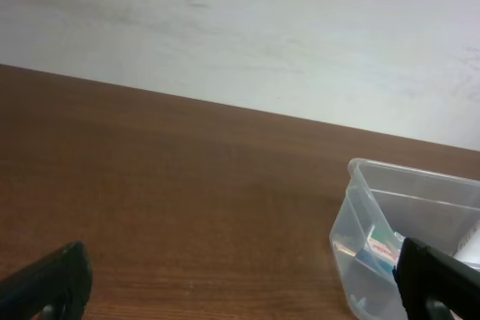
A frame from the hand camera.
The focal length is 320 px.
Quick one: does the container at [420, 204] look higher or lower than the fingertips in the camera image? In the camera image, the container at [420, 204] appears higher than the fingertips.
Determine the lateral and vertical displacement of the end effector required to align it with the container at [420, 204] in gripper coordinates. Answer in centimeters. It's 19.4cm right and 14.3cm down.
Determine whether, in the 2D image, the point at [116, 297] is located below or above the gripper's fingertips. The point at [116, 297] appears below the gripper's fingertips in the 2D image.
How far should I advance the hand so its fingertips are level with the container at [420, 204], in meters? The container at [420, 204]: 0.218m.
